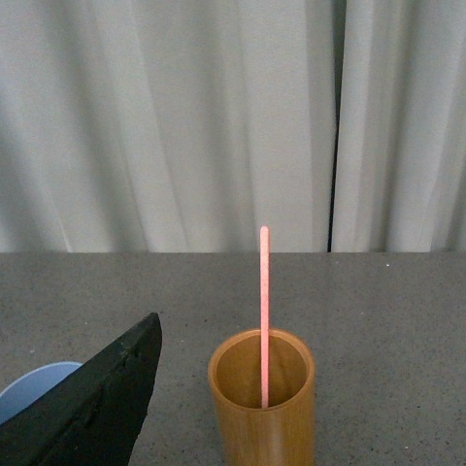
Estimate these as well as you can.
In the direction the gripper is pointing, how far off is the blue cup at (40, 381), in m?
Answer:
Looks like 0.140 m.
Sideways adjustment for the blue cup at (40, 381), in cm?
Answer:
It's 20.9 cm left.
